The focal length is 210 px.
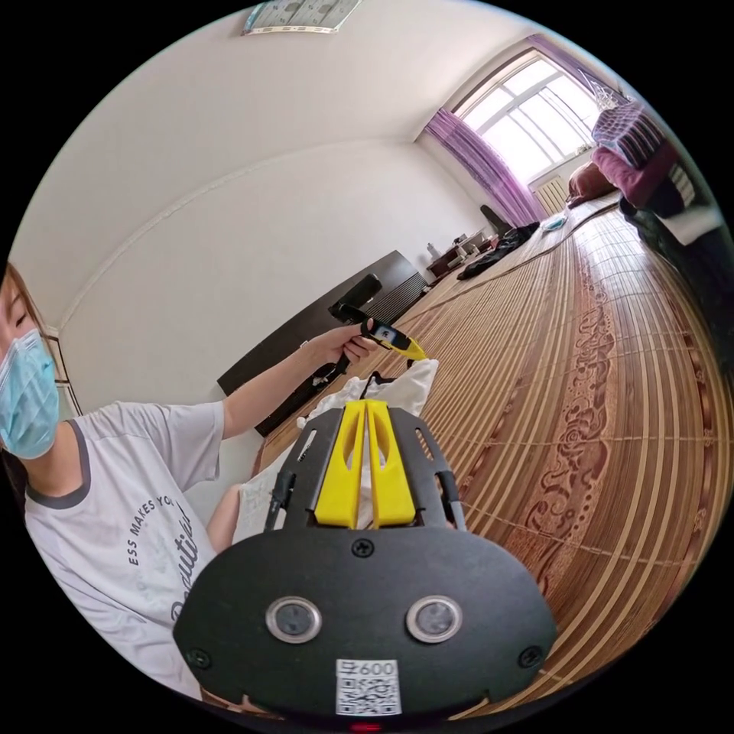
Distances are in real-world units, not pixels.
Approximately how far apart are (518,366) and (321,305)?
6.757 feet

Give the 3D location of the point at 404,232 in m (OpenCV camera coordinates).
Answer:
(0.497, -1.967, 2.542)

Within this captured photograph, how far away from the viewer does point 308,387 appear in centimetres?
184.3

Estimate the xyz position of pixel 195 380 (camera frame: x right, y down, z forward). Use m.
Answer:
(-1.726, 0.039, 1.736)

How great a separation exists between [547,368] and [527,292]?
32.8cm

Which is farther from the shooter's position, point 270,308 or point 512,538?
point 270,308

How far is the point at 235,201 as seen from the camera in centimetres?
179.7

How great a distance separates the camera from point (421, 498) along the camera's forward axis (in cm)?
6.2

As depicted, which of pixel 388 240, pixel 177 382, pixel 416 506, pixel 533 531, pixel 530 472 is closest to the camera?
pixel 416 506

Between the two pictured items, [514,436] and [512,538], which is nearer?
[512,538]

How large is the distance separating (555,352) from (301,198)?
10.038 ft

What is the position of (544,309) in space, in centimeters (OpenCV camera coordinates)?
(32.8, -12.4, 30.6)

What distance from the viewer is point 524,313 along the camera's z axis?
1.193 feet

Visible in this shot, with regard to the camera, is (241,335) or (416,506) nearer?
(416,506)

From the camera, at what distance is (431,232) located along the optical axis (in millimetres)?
2719

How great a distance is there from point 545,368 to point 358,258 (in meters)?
2.53

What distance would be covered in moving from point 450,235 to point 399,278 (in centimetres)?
150.6

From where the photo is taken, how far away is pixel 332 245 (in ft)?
7.22

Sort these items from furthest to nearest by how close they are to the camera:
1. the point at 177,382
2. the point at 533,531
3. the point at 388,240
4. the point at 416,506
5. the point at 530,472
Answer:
1. the point at 388,240
2. the point at 177,382
3. the point at 530,472
4. the point at 533,531
5. the point at 416,506

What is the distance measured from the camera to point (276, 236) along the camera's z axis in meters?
1.99

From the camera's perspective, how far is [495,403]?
262mm

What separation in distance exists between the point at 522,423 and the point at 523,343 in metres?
0.18

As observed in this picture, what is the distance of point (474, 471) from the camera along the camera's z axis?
0.20 meters
